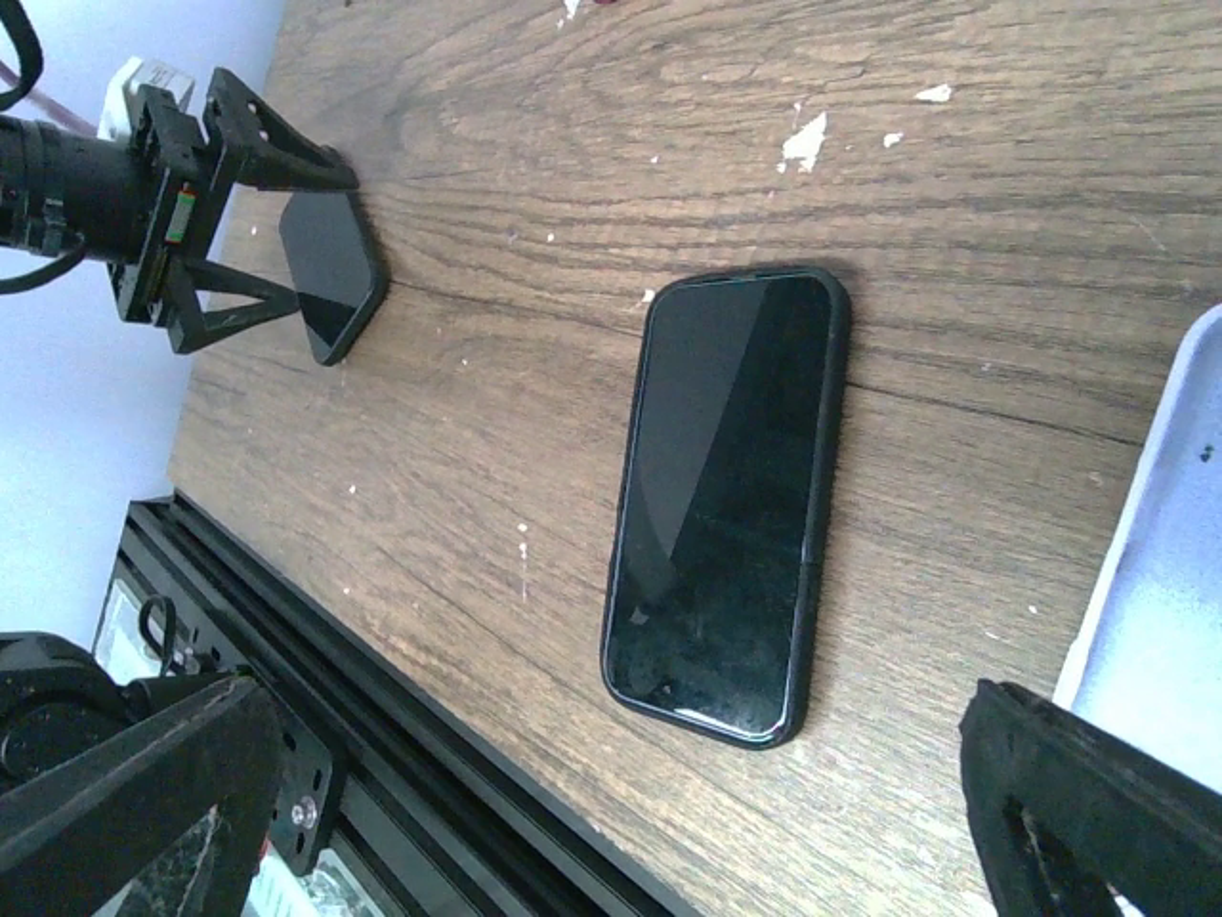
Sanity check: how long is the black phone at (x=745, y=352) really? Around 0.150 m.
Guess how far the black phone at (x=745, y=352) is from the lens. Around 0.245 m.
